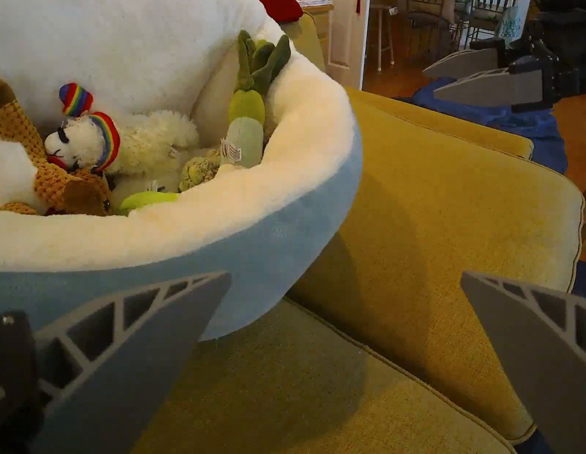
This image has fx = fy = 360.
(1) Is pixel (265, 365) in excess of 50 centimeters from the lens?
Solution: No.
(2) What's the spatial distance between pixel (285, 53) and pixel (196, 176)? Round it.
Solution: 20 centimeters
(3) Depth to pixel (236, 138), please. Round it.
Solution: Its depth is about 38 centimeters.
